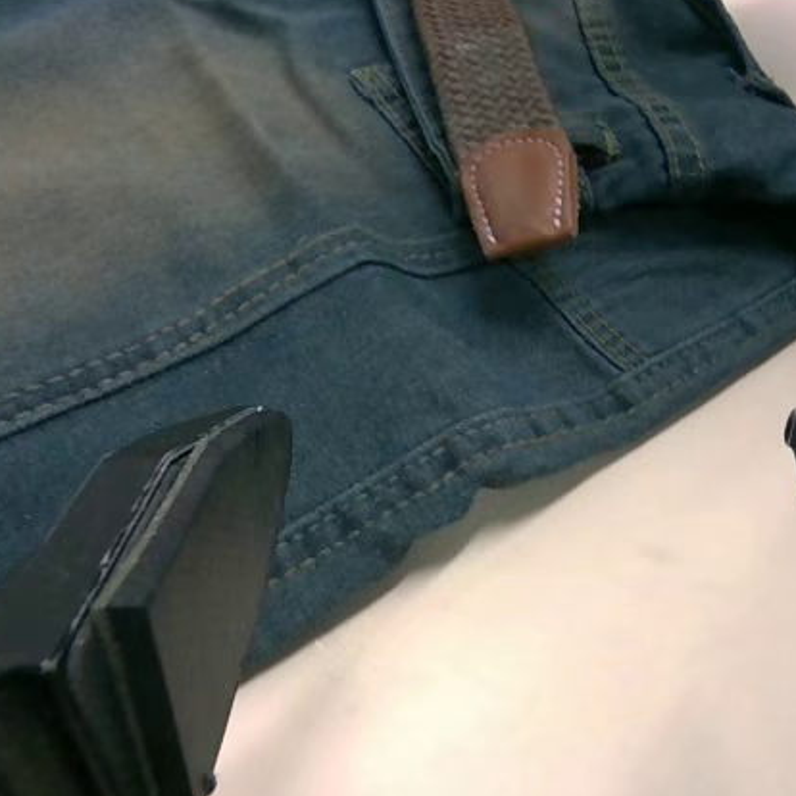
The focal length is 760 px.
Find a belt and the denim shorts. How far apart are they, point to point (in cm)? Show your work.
Belt: pixel (510, 145), depth ~ 20.2 cm
Denim shorts: pixel (174, 202), depth ~ 18.9 cm
Offset across the image ~ 8.7 cm
Depth offset = 20.2 - 18.9 = 1.3 cm
Straight-line distance = sqrt(offset across the image**2 + depth offset**2) = sqrt(8.7**2 + 1.3**2) = 8.8 cm
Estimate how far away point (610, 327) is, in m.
0.20
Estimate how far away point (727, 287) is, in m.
0.21
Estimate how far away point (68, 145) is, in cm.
19.1
